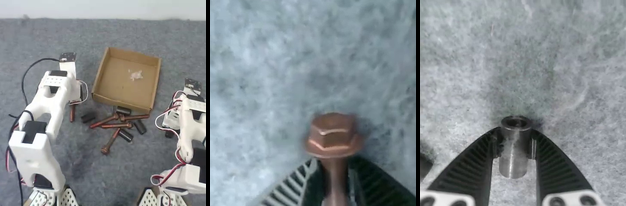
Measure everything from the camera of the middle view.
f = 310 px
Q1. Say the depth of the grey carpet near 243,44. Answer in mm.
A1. 106mm

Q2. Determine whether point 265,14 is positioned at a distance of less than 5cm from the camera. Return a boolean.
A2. false

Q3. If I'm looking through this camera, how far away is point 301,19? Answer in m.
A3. 0.101m

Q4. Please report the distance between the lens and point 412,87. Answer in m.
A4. 0.102m

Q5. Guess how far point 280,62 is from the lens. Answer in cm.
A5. 10.6cm

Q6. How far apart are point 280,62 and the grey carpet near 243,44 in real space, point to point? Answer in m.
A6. 0.013m

